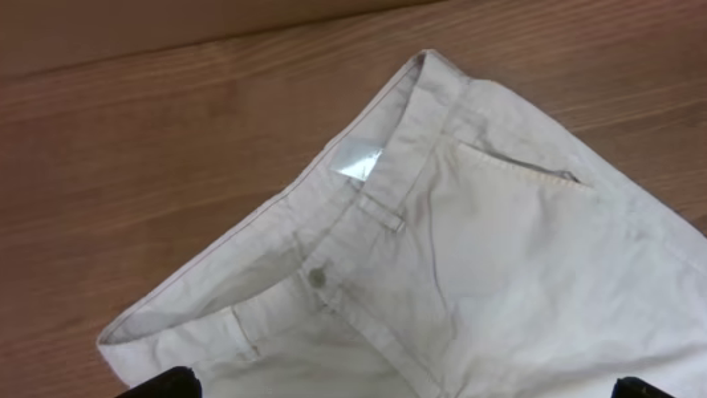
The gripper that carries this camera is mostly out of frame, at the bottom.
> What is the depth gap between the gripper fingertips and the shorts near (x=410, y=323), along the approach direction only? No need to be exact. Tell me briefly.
Approx. 26 cm.
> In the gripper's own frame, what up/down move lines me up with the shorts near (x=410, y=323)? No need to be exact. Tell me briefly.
Shift 18 cm down.
